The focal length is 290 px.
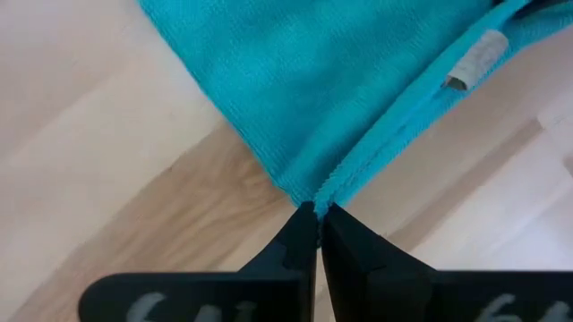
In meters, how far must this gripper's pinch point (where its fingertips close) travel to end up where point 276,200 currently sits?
0.031

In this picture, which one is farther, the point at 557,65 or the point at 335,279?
the point at 557,65

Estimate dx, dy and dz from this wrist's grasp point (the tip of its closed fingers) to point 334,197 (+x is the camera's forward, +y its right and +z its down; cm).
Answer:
(1.4, 0.9, -0.5)

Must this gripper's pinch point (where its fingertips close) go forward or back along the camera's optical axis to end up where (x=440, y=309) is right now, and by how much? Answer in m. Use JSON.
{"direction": "back", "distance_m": 0.074}

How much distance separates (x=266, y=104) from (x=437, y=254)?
11.8 cm

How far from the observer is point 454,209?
0.150m

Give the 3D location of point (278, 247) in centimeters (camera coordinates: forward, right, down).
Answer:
(6.8, -0.2, 2.0)

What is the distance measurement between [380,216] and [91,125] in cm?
13.8

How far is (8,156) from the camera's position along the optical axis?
0.119m

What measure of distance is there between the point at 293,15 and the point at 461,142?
0.102 meters

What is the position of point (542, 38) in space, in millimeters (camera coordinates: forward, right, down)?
(131, 116, -57)

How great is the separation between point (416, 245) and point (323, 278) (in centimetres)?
5.2

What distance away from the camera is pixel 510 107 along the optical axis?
0.475 feet

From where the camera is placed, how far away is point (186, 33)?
120 mm

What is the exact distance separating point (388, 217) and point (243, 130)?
8.4 cm

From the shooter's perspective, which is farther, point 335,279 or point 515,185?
point 515,185

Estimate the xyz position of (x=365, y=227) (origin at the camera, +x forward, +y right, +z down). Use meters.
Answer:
(0.080, 0.021, 0.018)

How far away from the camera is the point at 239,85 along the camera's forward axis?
126 millimetres

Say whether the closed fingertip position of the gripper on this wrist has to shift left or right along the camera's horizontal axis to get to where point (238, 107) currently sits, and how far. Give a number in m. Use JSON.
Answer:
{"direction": "left", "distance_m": 0.032}

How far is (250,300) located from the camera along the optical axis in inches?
1.39

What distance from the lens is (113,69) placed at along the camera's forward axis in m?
0.119

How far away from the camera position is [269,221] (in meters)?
0.138

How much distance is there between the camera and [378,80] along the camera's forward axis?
130mm

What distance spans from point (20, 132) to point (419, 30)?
177 mm
